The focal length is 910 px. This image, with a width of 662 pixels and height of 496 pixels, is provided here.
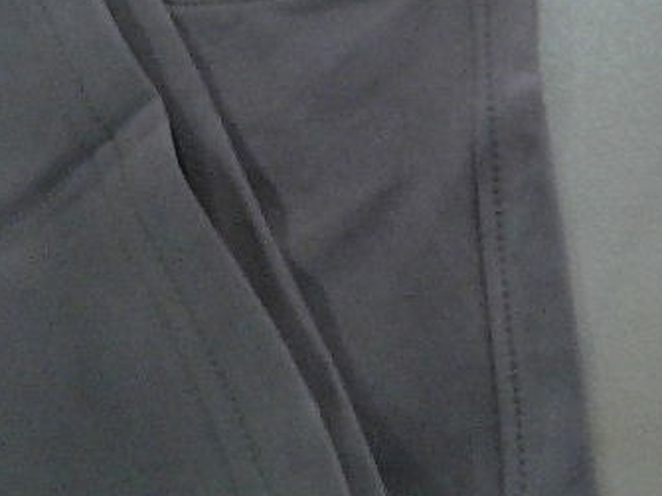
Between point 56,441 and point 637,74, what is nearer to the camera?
point 637,74

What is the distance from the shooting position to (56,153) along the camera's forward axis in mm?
198

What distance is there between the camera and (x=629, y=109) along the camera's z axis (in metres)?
0.165

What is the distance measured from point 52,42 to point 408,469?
119 mm

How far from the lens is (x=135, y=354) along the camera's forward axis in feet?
0.610

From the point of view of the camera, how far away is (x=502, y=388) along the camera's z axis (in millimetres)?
164

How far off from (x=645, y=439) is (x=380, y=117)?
7.7 cm

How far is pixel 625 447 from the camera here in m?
0.157

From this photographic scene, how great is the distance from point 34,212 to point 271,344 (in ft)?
0.202

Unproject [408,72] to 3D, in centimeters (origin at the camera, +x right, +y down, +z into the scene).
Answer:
(1.5, -3.5, 17.8)

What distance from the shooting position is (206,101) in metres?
0.190

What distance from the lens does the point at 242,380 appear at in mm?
178

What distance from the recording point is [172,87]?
193mm

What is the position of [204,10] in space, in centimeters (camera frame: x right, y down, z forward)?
(-2.7, -5.1, 19.4)

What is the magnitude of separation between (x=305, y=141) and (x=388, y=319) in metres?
0.040

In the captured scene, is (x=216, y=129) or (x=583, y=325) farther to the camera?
(x=216, y=129)

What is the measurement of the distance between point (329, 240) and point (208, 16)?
56 mm

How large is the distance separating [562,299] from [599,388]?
0.017 meters

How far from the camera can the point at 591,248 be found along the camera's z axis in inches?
6.44

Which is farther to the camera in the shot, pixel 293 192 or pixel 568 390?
pixel 293 192

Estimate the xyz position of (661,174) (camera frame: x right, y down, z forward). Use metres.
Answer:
(0.060, -0.013, 0.162)
